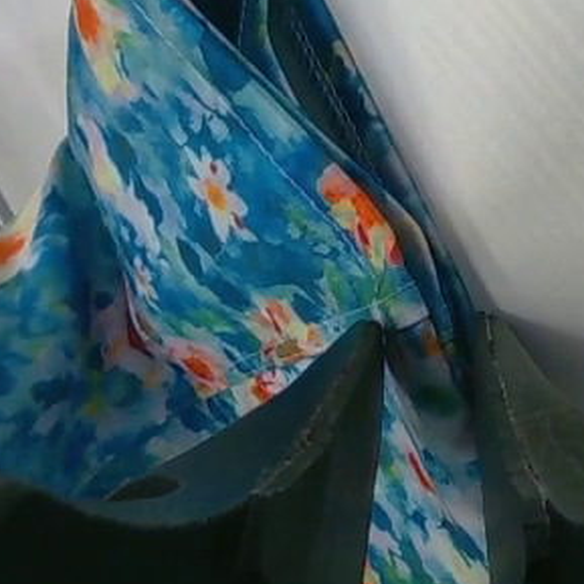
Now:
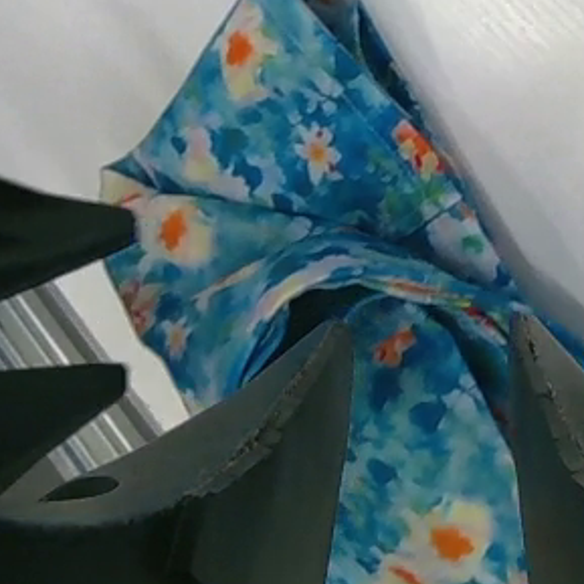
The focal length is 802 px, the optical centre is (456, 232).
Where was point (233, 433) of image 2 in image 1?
on the gripper
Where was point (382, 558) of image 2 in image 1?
out of view
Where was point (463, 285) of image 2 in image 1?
moved
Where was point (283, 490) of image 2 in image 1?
on the gripper
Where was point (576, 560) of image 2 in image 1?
on the gripper
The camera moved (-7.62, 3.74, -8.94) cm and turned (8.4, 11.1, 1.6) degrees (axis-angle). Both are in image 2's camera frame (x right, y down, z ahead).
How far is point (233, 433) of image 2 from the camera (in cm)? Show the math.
Same point in image 1: it moves with the camera, so can't triangulate
Estimated depth ≈ 9.1 cm
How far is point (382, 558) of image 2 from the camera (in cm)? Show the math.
Same point in image 1: out of view, so can't triangulate
Estimated depth ≈ 30.3 cm
